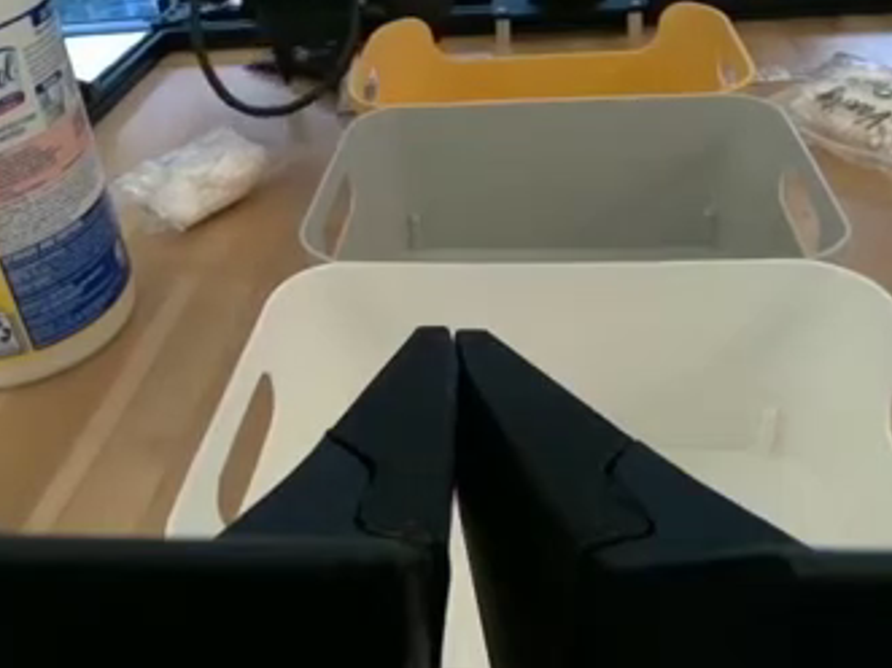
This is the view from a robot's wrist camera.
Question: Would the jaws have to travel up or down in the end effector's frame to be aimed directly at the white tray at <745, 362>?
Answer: down

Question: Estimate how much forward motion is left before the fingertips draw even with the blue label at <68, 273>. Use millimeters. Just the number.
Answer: 264

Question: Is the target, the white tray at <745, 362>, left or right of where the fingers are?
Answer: right

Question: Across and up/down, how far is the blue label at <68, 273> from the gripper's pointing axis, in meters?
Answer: left: 0.146; down: 0.105

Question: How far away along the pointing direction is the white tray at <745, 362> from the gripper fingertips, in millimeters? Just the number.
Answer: 159

